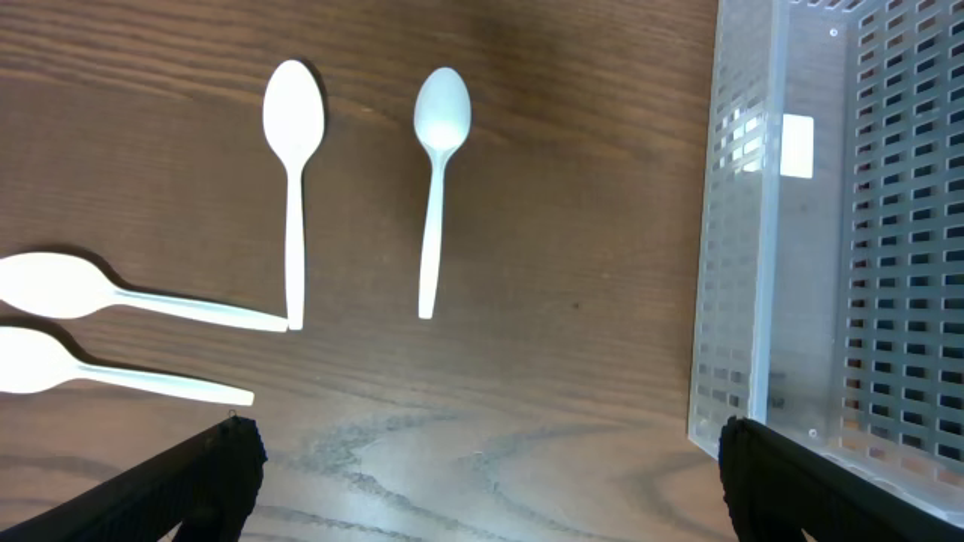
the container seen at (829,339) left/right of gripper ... right
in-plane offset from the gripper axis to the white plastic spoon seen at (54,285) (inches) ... 10.3 left, 2.5 down
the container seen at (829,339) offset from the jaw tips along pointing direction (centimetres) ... 21.6
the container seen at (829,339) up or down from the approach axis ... down
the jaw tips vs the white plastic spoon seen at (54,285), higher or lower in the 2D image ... lower
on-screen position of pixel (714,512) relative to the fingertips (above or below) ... below
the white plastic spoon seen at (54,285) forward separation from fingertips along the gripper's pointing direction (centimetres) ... 18.8
